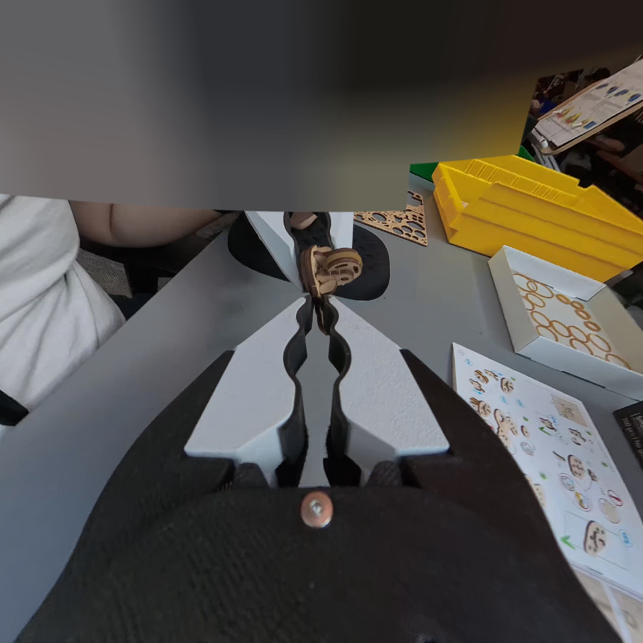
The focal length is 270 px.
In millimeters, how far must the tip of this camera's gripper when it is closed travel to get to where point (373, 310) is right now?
147

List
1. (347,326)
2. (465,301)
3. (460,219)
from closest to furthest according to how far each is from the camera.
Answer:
(347,326), (465,301), (460,219)

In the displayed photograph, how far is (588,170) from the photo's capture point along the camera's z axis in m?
3.051

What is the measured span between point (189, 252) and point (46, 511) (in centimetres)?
33.8

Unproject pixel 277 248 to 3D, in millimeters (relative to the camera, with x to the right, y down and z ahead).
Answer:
(-26, -42, 155)

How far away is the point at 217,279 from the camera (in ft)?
0.846

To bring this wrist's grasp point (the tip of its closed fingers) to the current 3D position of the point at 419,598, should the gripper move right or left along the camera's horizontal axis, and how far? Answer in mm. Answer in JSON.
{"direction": "right", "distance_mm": 16}

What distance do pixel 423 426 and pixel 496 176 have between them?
0.621m

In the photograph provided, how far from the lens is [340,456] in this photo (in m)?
0.186

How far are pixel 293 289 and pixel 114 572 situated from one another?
0.806ft

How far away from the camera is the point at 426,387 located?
81 mm

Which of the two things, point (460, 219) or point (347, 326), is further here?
point (460, 219)

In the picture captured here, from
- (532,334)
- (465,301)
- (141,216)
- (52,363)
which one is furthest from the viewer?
(465,301)

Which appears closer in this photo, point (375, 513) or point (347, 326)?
point (375, 513)

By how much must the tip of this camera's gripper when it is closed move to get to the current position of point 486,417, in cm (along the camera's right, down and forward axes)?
(14.1, 9.4, 7.4)

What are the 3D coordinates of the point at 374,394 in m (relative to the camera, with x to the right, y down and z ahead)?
(0.016, 0.021, 0.078)

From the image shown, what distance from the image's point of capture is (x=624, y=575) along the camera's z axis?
17.9cm

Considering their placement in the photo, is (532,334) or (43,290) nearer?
(43,290)

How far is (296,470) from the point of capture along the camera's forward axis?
0.174m

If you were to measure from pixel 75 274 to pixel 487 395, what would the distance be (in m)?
0.405

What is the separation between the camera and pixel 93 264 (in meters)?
1.085

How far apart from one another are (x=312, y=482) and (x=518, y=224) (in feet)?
1.426

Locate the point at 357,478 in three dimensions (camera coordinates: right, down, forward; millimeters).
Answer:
(24, 105, 180)

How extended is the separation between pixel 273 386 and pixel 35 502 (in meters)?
0.157

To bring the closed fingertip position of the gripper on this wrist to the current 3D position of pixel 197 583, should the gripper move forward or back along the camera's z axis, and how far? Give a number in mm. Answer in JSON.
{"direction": "back", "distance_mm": 111}

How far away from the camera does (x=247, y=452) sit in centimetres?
6.4

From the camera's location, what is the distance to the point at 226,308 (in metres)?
0.240
